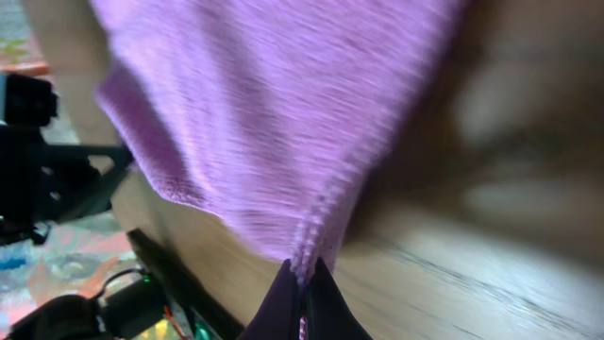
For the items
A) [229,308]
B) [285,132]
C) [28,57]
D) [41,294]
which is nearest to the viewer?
[285,132]

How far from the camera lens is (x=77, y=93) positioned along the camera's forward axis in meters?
0.521

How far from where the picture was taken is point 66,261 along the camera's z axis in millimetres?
1047

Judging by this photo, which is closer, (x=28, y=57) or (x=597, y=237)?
(x=597, y=237)

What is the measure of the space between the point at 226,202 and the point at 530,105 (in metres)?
0.136

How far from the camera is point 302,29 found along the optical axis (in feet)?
0.325

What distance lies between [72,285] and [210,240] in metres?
1.126

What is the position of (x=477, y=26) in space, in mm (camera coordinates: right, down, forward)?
(38, -30, 64)

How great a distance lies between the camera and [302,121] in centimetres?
11.4

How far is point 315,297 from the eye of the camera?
68 millimetres

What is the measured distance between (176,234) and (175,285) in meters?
0.077

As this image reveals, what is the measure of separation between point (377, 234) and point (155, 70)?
0.174 m

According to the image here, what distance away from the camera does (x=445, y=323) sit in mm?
100

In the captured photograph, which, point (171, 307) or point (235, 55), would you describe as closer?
point (235, 55)

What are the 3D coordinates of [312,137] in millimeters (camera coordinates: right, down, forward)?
(5, -11, 113)

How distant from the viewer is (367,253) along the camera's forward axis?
11.6 centimetres

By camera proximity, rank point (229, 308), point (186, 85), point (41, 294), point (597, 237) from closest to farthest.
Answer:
point (597, 237), point (186, 85), point (229, 308), point (41, 294)

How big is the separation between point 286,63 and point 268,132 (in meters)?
0.031

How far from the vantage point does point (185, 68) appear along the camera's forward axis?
0.544 ft

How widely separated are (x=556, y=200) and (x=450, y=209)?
0.078 ft

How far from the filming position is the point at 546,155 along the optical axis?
64 millimetres

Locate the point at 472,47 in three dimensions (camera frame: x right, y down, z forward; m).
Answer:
(0.038, -0.026, 0.066)
